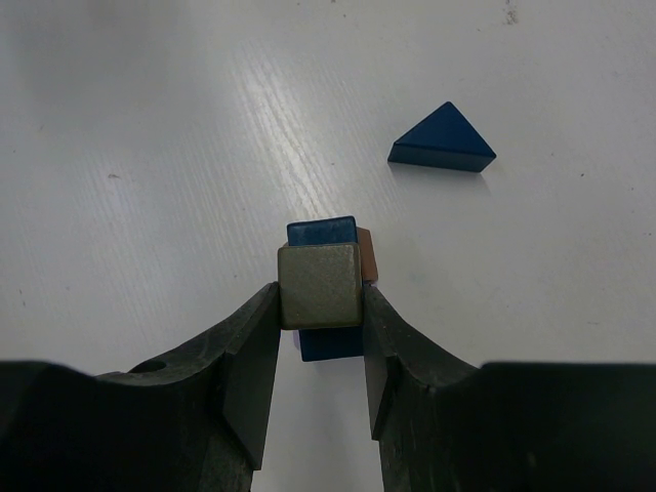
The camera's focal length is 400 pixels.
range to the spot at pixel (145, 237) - 24.3cm
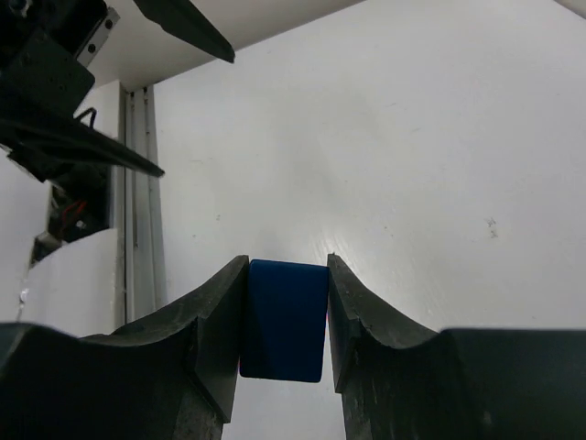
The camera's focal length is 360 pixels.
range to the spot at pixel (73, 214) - 54.6cm
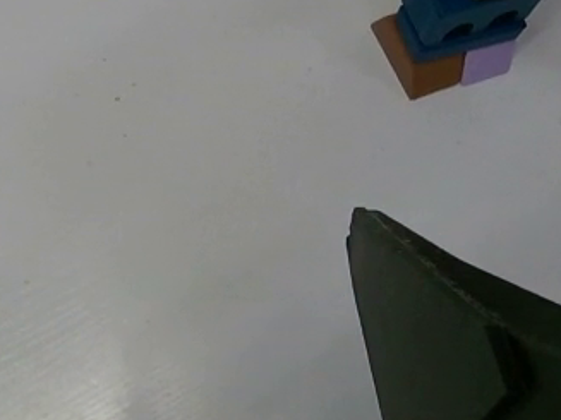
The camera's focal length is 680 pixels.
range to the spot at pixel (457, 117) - 38.3cm
